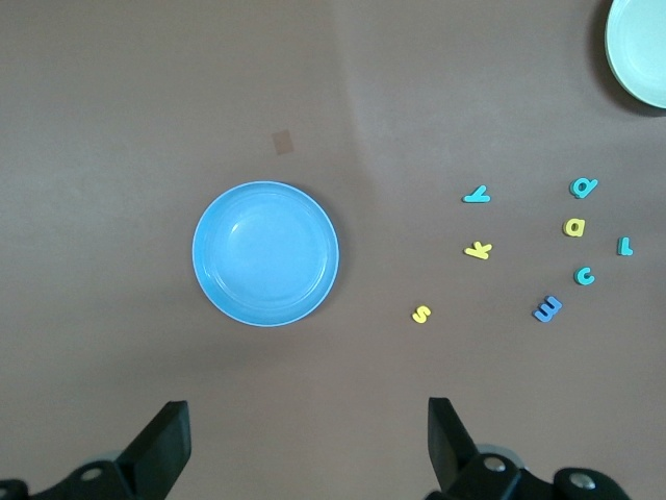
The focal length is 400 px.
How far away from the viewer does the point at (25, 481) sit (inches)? About 24.3 in from the camera.
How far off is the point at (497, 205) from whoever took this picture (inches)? Somewhere near 21.9 in.
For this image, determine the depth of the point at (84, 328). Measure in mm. 582 mm or so.
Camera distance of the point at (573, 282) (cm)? 57.0 cm, roughly.
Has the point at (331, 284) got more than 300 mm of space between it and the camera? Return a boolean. True
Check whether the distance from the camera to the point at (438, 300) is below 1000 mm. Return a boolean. True
